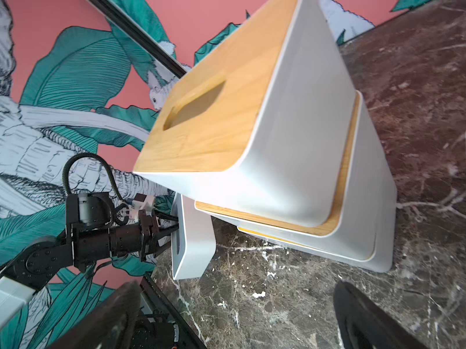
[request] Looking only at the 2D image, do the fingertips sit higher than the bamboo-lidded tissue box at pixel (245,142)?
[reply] No
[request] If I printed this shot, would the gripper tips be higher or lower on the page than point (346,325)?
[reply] Higher
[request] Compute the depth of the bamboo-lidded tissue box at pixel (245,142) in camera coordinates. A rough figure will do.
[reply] Roughly 0.09 m
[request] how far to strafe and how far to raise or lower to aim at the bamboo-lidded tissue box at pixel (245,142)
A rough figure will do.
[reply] Right 0.00 m / up 0.06 m
